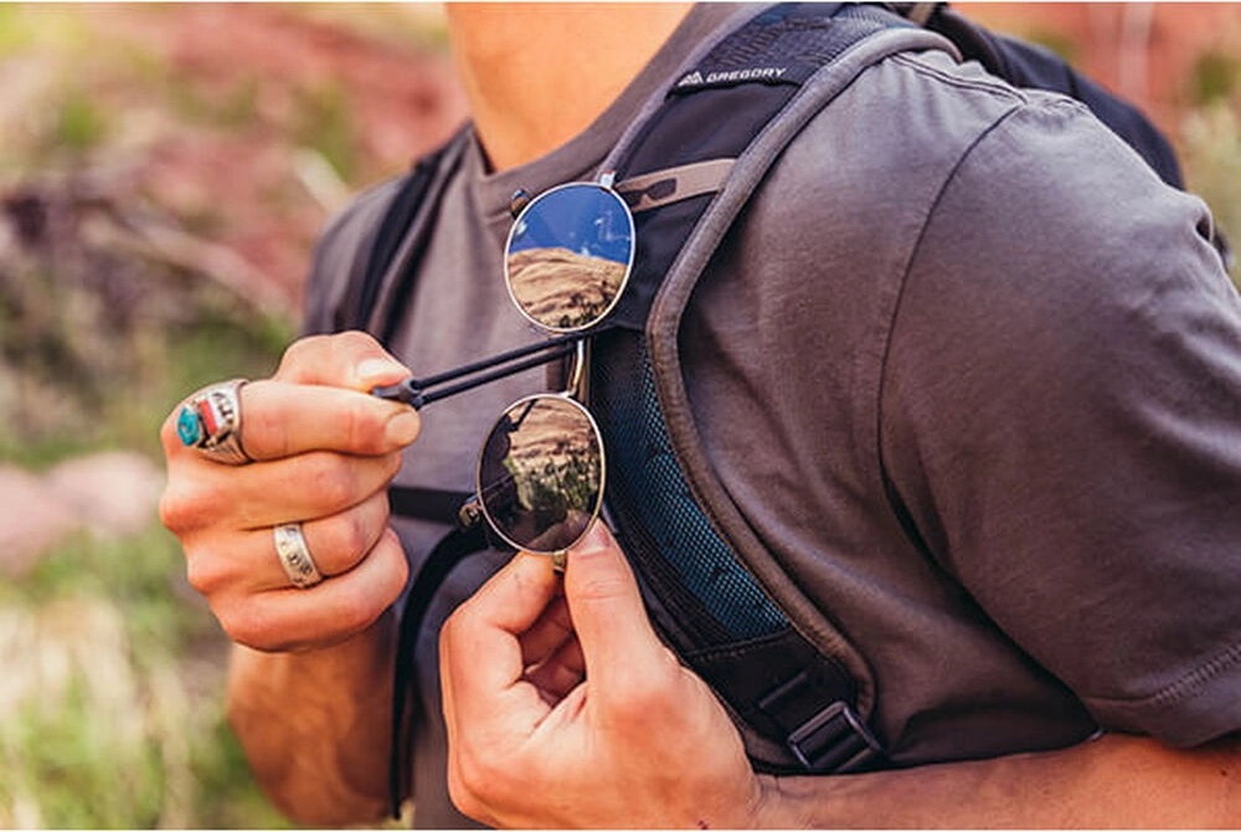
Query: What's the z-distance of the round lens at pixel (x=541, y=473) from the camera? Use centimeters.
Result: 66.3 centimeters
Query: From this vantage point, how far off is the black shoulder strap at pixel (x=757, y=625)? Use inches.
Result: 26.3 inches
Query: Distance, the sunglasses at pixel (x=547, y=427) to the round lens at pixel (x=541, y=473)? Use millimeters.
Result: 15 millimeters
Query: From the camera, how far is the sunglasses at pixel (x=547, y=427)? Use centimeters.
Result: 66.3 centimeters
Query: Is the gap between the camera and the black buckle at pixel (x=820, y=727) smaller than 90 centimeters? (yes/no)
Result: yes
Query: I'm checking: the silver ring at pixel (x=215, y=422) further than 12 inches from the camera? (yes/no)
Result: yes
